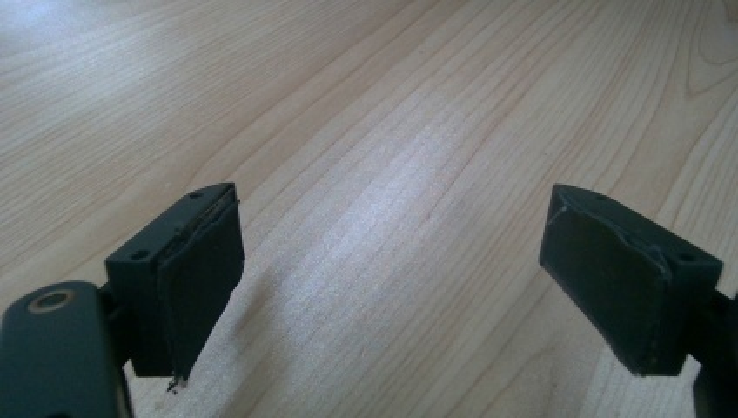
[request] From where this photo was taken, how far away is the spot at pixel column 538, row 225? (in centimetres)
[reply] About 13.4 cm.
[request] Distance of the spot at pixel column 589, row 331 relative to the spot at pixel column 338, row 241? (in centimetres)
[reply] That's roughly 8.4 cm.
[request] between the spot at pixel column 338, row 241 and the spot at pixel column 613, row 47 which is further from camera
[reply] It would be the spot at pixel column 613, row 47.
